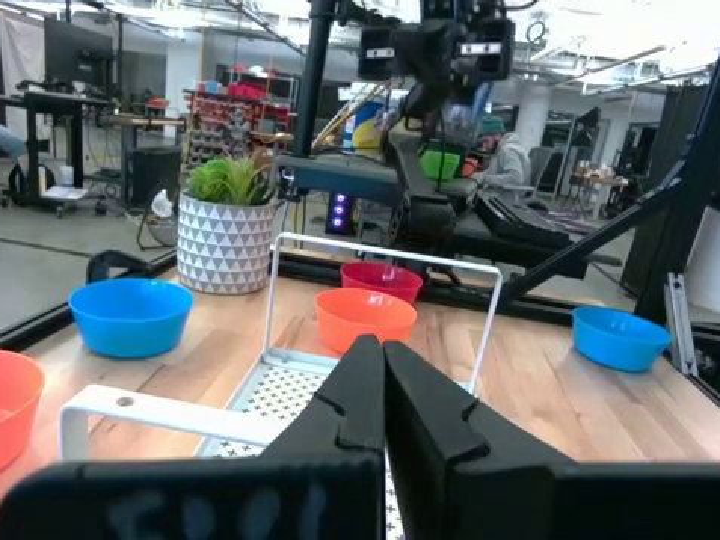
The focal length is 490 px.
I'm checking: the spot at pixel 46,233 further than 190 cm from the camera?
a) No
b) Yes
b
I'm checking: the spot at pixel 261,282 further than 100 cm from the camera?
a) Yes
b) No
b
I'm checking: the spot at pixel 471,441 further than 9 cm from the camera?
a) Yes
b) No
b
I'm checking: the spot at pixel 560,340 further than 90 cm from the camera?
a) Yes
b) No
b
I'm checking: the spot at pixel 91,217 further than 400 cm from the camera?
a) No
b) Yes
a
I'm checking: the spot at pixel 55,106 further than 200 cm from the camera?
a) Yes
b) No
a
